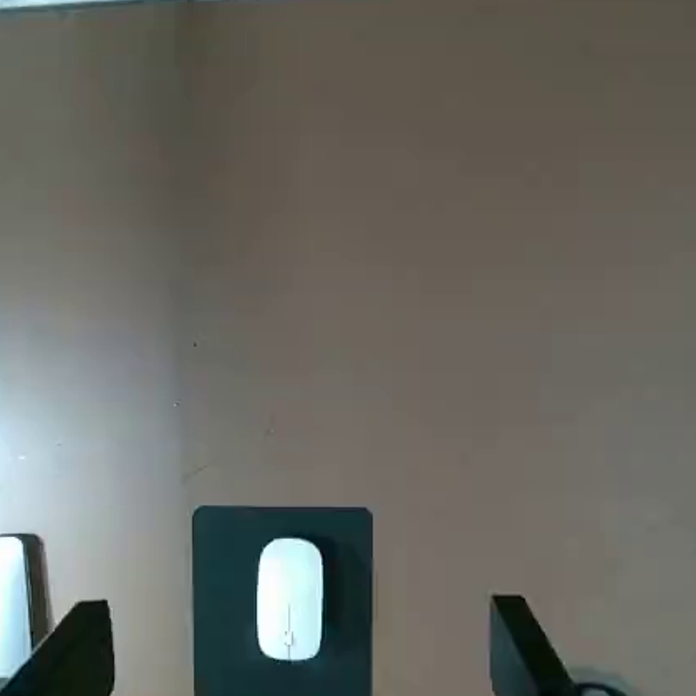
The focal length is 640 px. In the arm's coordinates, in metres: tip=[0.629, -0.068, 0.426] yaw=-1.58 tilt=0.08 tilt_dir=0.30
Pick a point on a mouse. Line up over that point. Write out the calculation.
Mouse: at (287, 597)
Going straight down, the gripper lands at: (346, 419)
Offset right in the image ≈ -0.053 m
Offset up in the image ≈ -0.154 m
Image right, in the arm's axes = (cos(yaw), sin(yaw)) = (cos(-1.58), sin(-1.58)) = (-0.009, -1.000)
Image up, in the arm's axes = (-sin(yaw), cos(yaw)) = (1.000, -0.009)
Move = offset right × image right + offset up × image up = -0.053 × (-0.009, -1.000) + (-0.154) × (1.000, -0.009) = (-0.154, 0.054) m
Target = tip + move = (0.629, -0.068) + (-0.154, 0.054) = (0.475, -0.014) m
Length of the move = √((-0.154)² + 0.054²) = 0.163 m
Lined up before moving (within 0.02 m)? 0.163 ≥ 0.02, so no
